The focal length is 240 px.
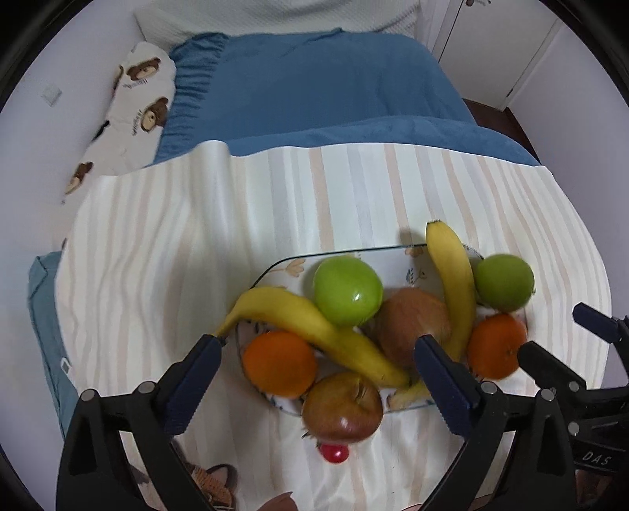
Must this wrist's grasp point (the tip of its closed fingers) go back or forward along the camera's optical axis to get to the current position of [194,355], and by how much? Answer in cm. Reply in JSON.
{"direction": "back", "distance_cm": 4.6}

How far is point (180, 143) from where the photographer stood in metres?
0.619

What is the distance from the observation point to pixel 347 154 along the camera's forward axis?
23.1cm

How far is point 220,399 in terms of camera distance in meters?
0.184

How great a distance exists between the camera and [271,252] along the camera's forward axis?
0.744 ft

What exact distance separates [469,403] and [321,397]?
123 millimetres

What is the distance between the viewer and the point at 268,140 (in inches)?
9.34

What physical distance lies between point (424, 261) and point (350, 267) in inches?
3.16

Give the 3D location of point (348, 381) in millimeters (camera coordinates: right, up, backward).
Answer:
(25, -88, -169)

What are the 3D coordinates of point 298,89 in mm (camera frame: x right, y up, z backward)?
(-55, 604, -662)

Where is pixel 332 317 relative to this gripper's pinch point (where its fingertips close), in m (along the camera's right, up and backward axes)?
(0.014, -0.007, -0.059)

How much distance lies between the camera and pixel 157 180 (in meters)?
0.234

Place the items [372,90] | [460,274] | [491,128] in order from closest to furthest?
[460,274] → [372,90] → [491,128]

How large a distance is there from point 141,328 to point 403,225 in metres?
0.290

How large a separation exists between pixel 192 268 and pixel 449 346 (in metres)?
0.252

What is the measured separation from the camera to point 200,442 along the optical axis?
0.173 meters

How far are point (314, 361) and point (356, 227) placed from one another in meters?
0.128

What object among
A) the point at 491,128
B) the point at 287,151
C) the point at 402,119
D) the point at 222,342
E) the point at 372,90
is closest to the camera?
the point at 222,342

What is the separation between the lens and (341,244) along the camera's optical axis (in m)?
0.226

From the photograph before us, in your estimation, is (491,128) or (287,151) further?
(491,128)

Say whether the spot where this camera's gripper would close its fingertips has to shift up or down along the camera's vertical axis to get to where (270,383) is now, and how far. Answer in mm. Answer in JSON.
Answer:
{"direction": "down", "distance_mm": 58}

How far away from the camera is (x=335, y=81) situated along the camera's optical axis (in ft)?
2.195

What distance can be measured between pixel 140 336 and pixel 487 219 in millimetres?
398

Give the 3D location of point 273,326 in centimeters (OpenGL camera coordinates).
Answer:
(-3.6, -5.2, -20.2)

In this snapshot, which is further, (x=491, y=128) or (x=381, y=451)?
(x=491, y=128)

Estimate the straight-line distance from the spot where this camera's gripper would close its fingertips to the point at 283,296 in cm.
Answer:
7.5

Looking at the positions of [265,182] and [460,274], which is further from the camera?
[265,182]
